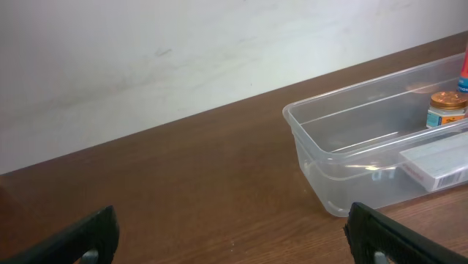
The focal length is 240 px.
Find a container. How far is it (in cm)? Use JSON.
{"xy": [356, 124], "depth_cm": 34.8}
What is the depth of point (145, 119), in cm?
61.9
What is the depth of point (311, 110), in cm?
32.6
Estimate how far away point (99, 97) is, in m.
0.57
